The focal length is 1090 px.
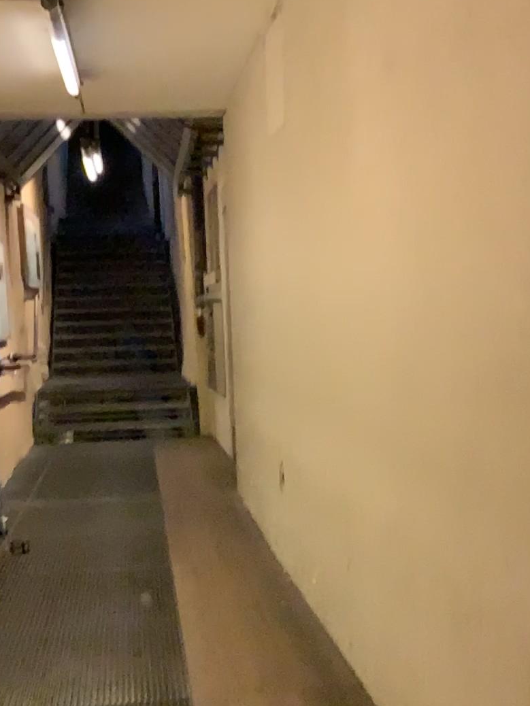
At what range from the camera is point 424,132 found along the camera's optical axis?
274cm

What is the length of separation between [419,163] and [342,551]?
1588 millimetres

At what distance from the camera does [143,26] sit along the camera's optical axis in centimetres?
486

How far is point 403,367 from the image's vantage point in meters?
2.99

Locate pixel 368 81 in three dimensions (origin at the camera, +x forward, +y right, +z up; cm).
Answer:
(327, 30, 79)

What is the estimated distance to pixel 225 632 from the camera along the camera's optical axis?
4.38 meters

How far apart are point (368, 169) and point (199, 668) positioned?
190cm

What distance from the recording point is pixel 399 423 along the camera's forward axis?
10.00 feet

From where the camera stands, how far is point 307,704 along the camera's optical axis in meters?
3.52

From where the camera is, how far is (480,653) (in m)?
2.38

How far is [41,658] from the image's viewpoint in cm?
410

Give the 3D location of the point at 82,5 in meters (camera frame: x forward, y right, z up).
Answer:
(4.49, -0.73, 1.38)

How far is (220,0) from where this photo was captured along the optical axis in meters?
4.52

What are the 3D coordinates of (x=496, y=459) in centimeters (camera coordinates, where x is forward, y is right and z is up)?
(227, 49, -22)
